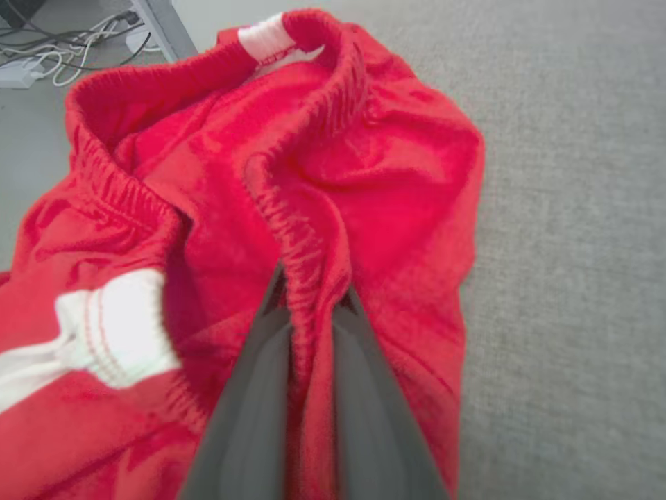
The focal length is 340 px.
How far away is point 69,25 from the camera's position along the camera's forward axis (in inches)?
43.72

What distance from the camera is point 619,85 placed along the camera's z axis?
0.12 meters

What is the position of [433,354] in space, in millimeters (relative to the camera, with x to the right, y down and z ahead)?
(26, 27, 88)

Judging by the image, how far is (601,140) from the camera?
0.11 metres

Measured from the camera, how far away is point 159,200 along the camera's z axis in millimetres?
111

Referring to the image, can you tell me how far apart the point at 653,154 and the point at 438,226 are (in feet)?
0.23

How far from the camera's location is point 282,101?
0.451 feet

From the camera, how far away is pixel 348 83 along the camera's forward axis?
120mm

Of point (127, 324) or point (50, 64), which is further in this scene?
point (50, 64)

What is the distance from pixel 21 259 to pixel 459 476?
0.536ft

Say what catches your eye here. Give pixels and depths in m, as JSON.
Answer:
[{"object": "grey leg", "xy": [166, 28], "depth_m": 0.610}]

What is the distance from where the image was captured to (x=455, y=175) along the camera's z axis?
113mm

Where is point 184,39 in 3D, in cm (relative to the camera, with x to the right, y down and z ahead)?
(-29.3, -41.3, 63.3)

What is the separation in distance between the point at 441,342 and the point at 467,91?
9.8 cm

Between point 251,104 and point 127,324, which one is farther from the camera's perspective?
point 251,104

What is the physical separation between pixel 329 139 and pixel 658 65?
12.3cm

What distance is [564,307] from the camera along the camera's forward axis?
0.09 meters

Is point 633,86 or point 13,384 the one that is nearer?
point 13,384
